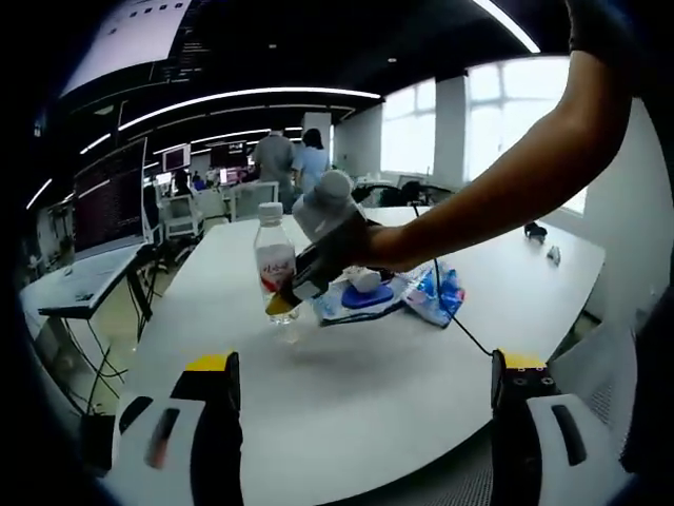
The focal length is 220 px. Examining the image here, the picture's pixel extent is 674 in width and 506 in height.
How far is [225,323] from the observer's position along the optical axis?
13.80 inches

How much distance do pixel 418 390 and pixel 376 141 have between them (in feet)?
17.285

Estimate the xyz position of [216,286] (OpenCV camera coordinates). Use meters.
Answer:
(-0.348, 0.063, 0.465)

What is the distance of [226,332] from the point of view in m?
0.327

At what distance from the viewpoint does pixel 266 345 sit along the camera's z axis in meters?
0.315

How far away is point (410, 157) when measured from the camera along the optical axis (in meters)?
3.761

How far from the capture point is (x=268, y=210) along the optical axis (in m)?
0.253

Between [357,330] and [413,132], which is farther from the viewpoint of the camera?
[413,132]

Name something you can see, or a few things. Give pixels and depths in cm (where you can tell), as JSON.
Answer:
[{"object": "water bottle", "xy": [275, 264]}, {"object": "blue wrappers", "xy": [409, 295], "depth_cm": 39.6}, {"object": "white counter", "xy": [348, 411], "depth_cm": 22.0}]

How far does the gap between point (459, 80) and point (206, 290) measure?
371.4cm

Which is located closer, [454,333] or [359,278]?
[454,333]

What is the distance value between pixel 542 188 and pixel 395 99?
15.943 ft

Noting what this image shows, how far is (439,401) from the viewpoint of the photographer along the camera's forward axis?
22.8 centimetres

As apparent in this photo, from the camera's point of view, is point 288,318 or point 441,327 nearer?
point 288,318

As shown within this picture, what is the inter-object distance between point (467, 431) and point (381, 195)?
3133 mm

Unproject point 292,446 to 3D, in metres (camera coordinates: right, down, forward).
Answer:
(-0.071, 0.200, 0.170)

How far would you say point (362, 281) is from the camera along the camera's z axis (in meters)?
0.420

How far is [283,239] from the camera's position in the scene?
274 millimetres
